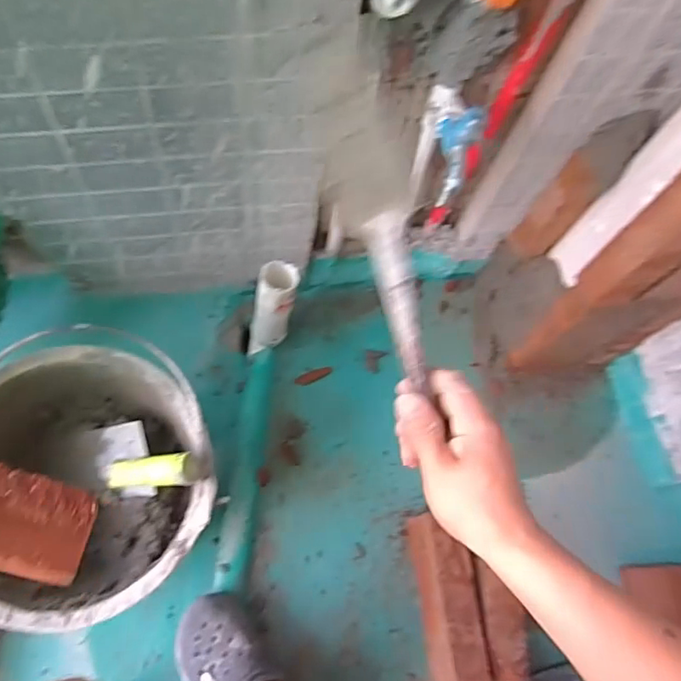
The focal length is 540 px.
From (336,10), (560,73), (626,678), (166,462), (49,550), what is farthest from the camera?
(560,73)

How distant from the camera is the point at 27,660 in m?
0.663

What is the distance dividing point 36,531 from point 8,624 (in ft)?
1.180

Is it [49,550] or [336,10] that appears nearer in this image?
[49,550]

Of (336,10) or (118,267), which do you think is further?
(118,267)

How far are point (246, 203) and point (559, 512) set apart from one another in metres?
0.667

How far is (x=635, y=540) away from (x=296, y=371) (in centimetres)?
59.4

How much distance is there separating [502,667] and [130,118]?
30.53 inches

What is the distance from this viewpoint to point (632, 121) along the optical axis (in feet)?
2.340

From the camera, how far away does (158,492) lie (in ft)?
2.190

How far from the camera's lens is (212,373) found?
88.8 cm

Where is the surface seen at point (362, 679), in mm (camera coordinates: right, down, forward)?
(26, 481, 749)

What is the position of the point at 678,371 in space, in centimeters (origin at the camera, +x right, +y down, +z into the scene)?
(46.8, 4.9, 85.4)

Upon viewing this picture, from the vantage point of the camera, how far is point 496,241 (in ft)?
3.041

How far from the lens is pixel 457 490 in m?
0.388

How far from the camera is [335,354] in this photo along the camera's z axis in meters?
0.926

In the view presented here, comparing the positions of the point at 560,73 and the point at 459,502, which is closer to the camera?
the point at 459,502

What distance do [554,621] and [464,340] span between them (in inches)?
25.24

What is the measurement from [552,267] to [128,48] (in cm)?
66.5

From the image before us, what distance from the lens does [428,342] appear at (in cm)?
100.5

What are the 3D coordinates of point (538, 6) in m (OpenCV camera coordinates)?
(0.189, -0.330, 0.601)

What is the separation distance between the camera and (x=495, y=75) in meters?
0.683

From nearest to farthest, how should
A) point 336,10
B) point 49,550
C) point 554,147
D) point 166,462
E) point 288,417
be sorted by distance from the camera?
point 49,550 → point 336,10 → point 166,462 → point 554,147 → point 288,417
